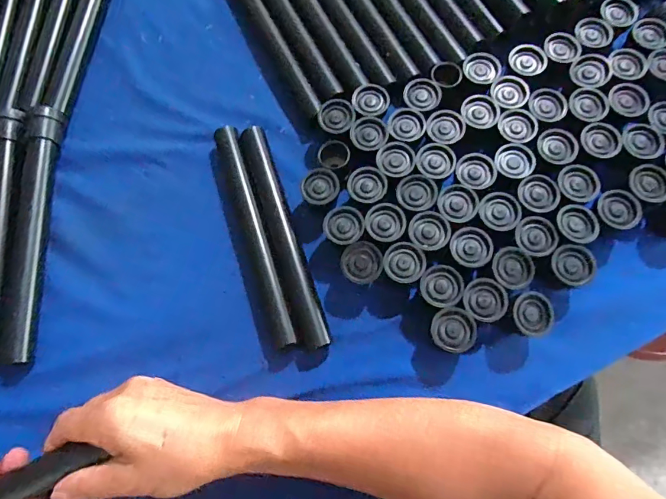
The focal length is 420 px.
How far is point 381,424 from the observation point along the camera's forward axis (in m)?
0.286

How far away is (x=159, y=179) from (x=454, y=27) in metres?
0.343

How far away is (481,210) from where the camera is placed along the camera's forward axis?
36.1 centimetres

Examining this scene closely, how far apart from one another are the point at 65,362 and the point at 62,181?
0.590 ft

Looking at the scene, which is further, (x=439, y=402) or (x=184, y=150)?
(x=184, y=150)

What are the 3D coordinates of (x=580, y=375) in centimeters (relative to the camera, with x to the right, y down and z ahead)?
(20.9, 10.7, 35.1)

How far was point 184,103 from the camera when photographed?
451 millimetres

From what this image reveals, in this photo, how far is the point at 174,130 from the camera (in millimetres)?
444

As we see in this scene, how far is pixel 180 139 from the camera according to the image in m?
0.441

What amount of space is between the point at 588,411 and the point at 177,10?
2.042ft

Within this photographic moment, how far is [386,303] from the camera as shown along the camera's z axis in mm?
372

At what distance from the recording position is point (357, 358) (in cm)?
36.3

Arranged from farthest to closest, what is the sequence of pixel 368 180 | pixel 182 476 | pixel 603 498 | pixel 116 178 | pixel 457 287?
pixel 116 178
pixel 368 180
pixel 457 287
pixel 182 476
pixel 603 498

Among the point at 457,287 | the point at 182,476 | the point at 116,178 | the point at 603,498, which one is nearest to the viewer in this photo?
the point at 603,498

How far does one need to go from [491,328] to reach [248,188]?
0.822 ft

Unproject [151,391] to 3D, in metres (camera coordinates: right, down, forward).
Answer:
(-0.129, 0.101, 0.295)

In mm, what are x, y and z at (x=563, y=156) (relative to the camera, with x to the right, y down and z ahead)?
(206, -83, 371)

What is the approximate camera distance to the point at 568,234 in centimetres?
34.7

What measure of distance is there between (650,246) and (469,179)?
17.4cm

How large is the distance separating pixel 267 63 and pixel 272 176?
0.139 m

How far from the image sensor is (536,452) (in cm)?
26.3

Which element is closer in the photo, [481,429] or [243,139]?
[481,429]

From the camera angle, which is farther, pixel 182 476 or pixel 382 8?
pixel 382 8
